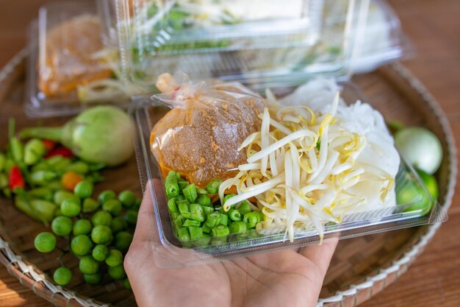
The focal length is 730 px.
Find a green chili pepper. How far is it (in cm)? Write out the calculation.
Pixel: (42, 177)
Opposite edges: (30, 179), (56, 174)
Apparent span = √((56 − 30)² + (179 − 174)²) = 26 px
Physical span ≈ 1.9 cm
Depth = focal length × physical span / apparent span = 730 × 1.9 / 26 = 53.3 cm
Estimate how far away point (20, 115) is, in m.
0.588
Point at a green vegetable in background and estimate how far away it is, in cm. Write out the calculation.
Pixel: (92, 135)
Opposite edges: (20, 132), (131, 137)
Apparent span = √((131 − 20)² + (137 − 132)²) = 111 px
Physical span ≈ 8.1 cm
Depth = focal length × physical span / apparent span = 730 × 8.1 / 111 = 53.3 cm
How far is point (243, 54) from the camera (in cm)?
60.6
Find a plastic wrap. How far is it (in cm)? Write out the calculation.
Pixel: (203, 129)
Opposite edges: (161, 168), (245, 87)
Apparent span = √((245 − 161)² + (168 − 87)²) = 117 px
Physical span ≈ 7.1 cm
Depth = focal length × physical span / apparent span = 730 × 7.1 / 117 = 44.3 cm
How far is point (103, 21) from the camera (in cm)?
61.5
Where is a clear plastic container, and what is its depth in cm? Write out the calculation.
Pixel: (269, 241)
Opposite edges: (148, 193), (445, 215)
Apparent span = √((445 − 148)² + (215 − 193)²) = 298 px
Physical span ≈ 18.4 cm
Depth = focal length × physical span / apparent span = 730 × 18.4 / 298 = 45.1 cm
